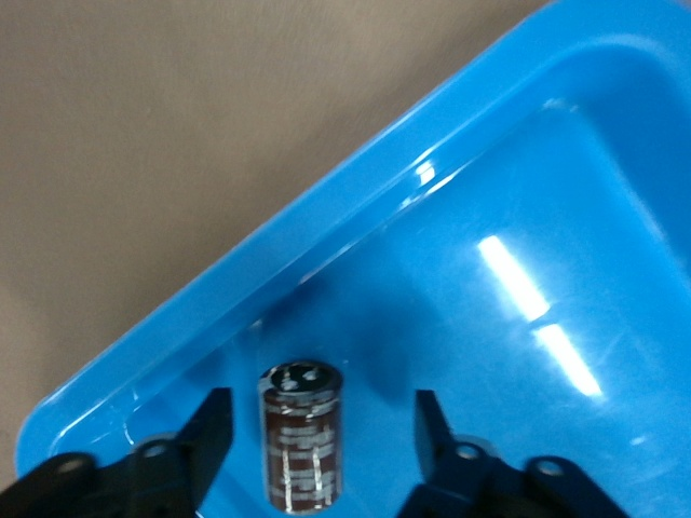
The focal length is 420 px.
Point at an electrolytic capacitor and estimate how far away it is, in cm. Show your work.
Location: (302, 436)
Opposite edges: (262, 438), (340, 438)
Apparent size = 340 − 262 = 78 px
Real size ≈ 2.5 cm
Distance = focal length × real size / apparent size = 420 × 2.5 / 78 = 13.5 cm
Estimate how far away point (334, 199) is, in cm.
11.8
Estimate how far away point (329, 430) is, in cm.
13.3
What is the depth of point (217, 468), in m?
0.123
